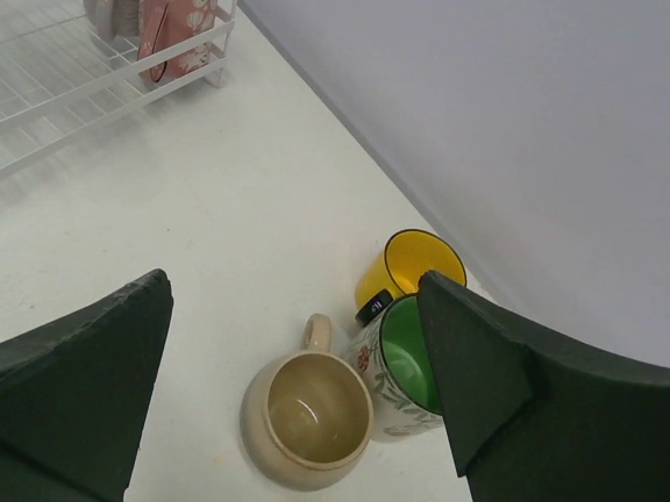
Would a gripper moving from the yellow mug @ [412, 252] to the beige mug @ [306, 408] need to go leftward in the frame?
Yes
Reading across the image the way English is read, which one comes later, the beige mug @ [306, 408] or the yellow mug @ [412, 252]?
The yellow mug
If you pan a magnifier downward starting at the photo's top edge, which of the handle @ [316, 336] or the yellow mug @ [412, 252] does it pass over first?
The yellow mug
